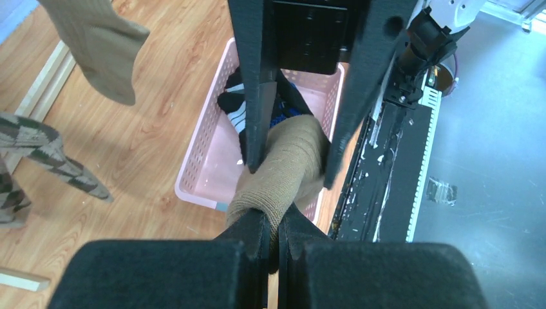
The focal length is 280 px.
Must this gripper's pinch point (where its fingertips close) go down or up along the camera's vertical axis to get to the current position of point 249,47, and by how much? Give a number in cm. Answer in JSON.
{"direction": "up", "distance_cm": 6.7}

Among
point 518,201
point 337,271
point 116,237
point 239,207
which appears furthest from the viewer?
point 518,201

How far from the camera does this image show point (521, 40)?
66.6 centimetres

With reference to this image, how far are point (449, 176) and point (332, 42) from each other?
490 millimetres

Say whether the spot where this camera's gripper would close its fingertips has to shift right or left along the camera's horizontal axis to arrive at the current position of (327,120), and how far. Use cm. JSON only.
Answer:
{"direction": "right", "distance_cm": 8.7}

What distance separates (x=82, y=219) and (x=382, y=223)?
1.645ft

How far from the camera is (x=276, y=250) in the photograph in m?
0.091

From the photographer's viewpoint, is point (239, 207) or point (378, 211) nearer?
point (239, 207)

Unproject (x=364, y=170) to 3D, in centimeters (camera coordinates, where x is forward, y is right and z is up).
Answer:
(52.0, 16.2, -2.4)

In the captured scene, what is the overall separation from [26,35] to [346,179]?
26.78 inches

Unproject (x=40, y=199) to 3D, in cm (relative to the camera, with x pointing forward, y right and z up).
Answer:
(44.7, -38.7, -6.8)

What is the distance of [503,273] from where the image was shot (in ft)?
1.576

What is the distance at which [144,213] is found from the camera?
45.6 centimetres

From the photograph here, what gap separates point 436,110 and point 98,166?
0.656 m

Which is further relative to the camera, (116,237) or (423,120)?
(423,120)

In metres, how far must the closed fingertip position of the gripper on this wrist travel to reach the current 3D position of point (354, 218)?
0.375

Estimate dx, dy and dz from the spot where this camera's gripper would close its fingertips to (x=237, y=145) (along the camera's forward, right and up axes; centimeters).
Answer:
(35.6, -7.3, 4.0)

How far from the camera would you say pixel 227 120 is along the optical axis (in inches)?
20.37

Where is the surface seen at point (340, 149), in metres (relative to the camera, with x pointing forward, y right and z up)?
(0.135, 0.030, 0.004)

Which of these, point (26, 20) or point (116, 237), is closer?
point (116, 237)

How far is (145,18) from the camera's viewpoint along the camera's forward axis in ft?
1.903

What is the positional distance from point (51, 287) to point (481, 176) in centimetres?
76.2

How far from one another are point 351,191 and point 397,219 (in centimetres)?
9.4

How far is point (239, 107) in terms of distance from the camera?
0.473 m

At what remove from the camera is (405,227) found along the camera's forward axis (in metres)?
0.488

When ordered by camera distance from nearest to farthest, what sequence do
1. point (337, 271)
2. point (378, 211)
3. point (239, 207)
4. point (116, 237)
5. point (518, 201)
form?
point (337, 271), point (239, 207), point (116, 237), point (378, 211), point (518, 201)

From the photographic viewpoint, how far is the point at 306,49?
16.1 cm
